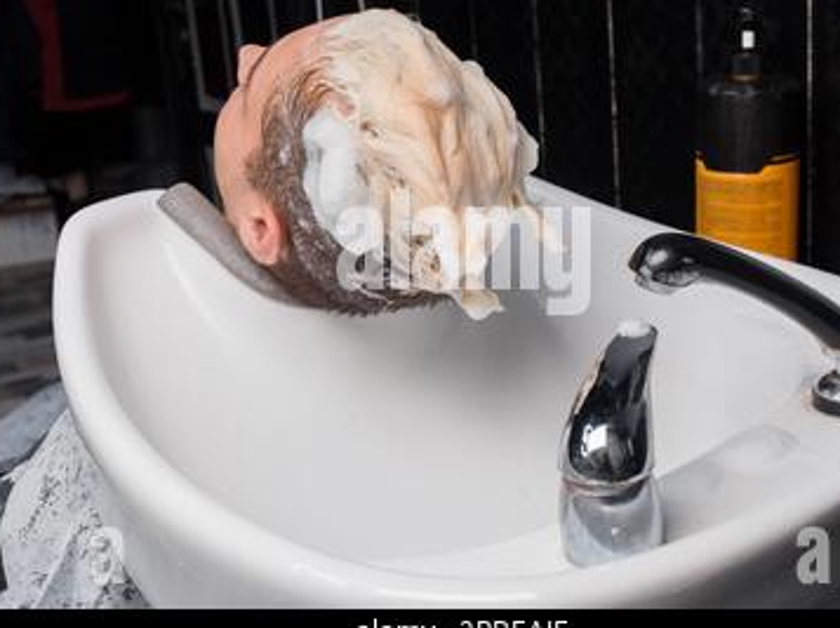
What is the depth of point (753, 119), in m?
1.01
